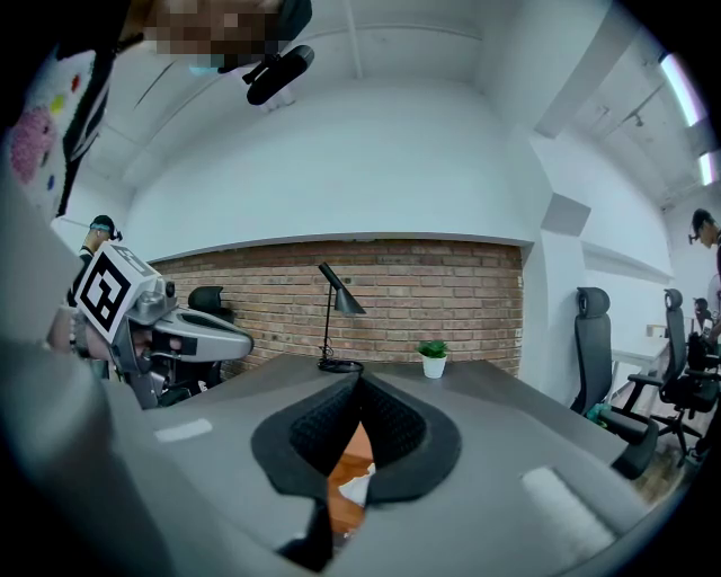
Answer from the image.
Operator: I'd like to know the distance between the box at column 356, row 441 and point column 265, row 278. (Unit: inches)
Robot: 41.8
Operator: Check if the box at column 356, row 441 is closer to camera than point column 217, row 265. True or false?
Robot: True.
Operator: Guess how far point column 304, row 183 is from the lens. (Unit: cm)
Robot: 90.9
